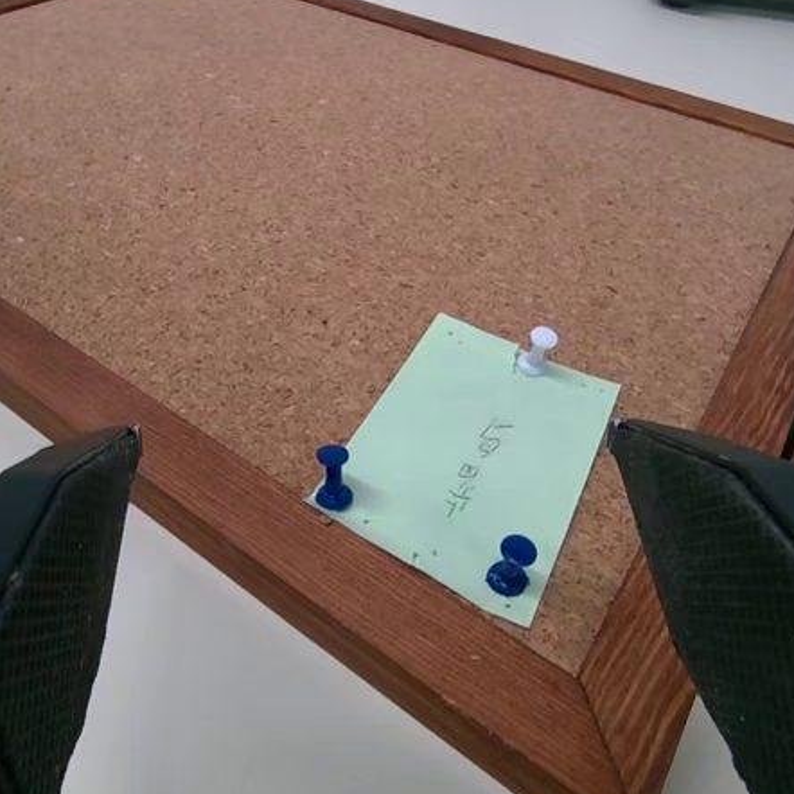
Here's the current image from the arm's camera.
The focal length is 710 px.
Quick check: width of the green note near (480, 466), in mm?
50 mm
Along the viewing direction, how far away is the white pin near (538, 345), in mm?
173 mm
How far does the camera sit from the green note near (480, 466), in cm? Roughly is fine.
16 cm
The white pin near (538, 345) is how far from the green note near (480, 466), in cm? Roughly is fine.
4 cm
